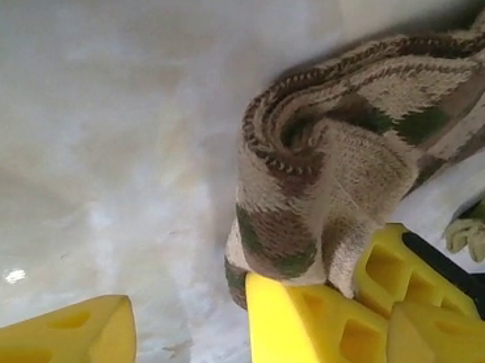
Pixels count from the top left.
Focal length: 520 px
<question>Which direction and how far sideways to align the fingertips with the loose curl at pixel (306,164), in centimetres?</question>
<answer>0.7 cm right</answer>
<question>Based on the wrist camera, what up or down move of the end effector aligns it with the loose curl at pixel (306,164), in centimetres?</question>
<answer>2.9 cm up</answer>
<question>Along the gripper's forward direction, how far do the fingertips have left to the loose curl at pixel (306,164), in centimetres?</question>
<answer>0.8 cm</answer>
